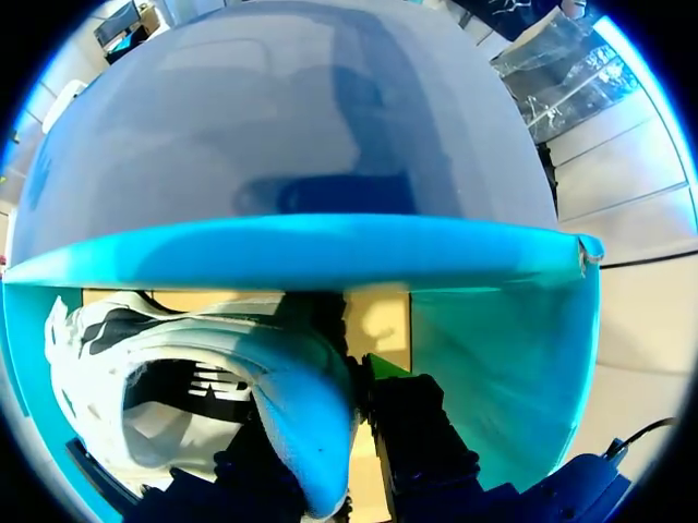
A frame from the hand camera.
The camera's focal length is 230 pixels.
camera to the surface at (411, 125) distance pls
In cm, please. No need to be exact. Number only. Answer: 19
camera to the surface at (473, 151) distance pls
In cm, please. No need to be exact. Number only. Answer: 20
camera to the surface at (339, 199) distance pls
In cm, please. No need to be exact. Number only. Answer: 17
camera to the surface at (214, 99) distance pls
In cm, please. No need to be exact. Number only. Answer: 17
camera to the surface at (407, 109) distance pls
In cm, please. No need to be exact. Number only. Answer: 19
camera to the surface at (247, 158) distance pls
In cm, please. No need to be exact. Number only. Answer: 17
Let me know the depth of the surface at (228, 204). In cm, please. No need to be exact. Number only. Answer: 16
